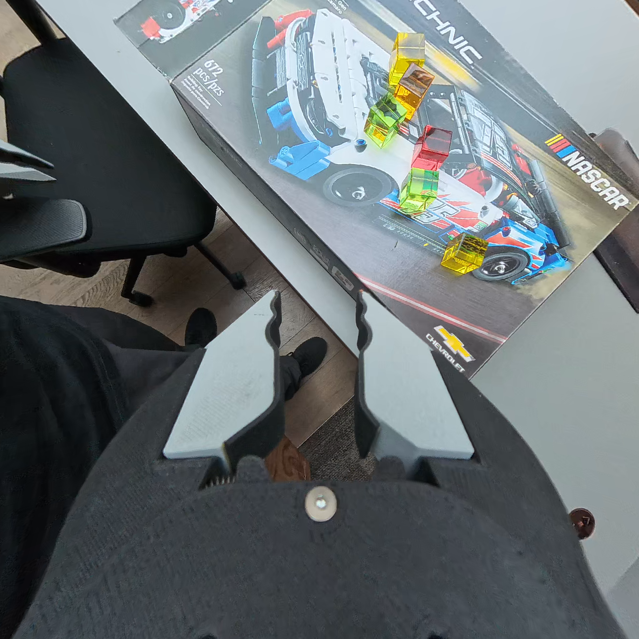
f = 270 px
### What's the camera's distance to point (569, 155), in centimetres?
That's 26 centimetres.

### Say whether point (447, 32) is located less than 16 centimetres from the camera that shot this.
nope

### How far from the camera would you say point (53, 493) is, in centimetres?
The camera is 20 centimetres from point (53, 493).

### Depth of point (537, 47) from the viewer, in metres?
I'd estimate 0.34 metres.

